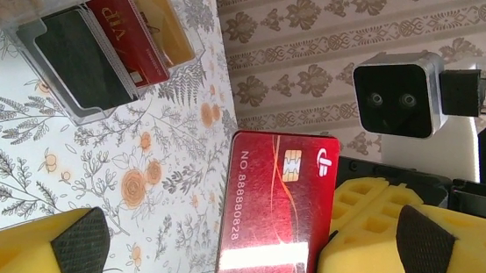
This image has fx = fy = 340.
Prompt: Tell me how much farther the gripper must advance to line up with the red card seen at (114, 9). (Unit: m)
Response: 0.209 metres.

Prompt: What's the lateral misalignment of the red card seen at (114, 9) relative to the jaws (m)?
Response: Left: 0.108 metres.

